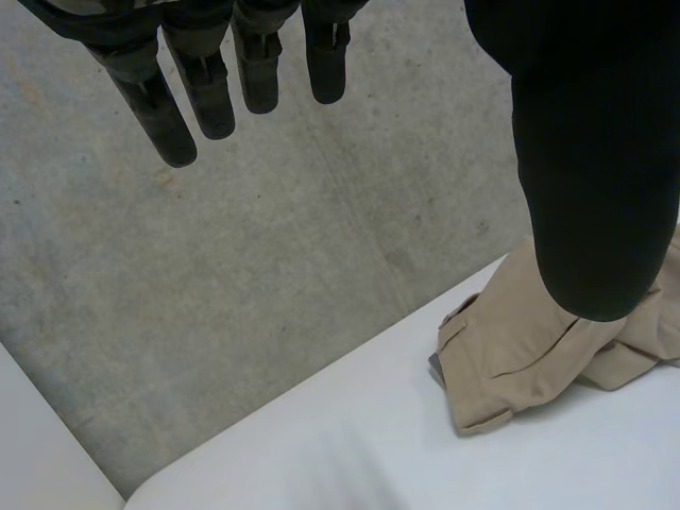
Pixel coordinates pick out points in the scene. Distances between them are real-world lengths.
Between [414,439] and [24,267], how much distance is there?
592 millimetres

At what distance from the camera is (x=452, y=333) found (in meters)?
0.55

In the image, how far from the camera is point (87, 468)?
0.62 m

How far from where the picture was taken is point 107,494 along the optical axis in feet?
2.08

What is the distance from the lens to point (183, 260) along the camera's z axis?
2.173 ft

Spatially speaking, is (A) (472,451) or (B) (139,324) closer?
(A) (472,451)

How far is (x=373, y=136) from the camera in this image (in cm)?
72.2

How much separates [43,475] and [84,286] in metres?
0.26

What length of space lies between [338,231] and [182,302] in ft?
0.93

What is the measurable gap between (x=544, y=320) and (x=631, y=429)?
0.12 meters

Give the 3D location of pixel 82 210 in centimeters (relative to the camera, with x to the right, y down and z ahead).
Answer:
(-38.3, -7.1, 61.3)

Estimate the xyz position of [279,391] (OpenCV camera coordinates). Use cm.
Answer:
(-10.7, 23.4, 73.1)

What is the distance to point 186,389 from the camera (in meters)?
0.69

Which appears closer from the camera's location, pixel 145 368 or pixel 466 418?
pixel 466 418

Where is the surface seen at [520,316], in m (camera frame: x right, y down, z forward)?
(0.202, 0.065, 0.469)

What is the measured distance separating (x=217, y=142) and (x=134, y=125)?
12.0 centimetres

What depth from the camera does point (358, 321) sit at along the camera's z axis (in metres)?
0.76

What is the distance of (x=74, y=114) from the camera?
59.6cm

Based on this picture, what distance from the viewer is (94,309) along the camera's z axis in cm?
63.5

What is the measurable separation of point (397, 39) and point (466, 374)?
56.3cm

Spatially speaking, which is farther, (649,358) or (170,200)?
(170,200)
